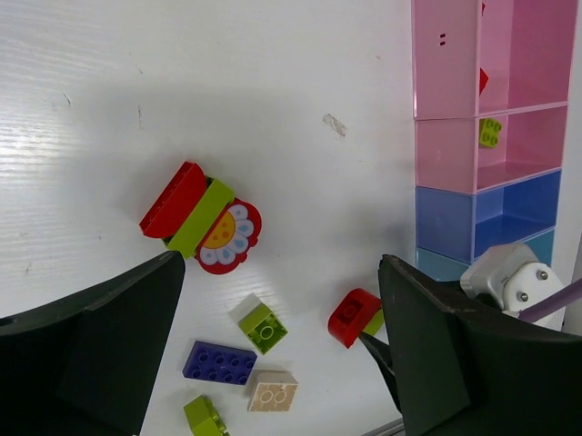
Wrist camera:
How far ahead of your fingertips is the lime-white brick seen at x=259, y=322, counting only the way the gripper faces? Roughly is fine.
52 millimeters.

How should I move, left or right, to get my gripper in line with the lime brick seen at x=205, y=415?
Left.

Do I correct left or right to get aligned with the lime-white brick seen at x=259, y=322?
Left.

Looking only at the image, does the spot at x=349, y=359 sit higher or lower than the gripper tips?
Lower.

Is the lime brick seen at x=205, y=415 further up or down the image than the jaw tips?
Down.

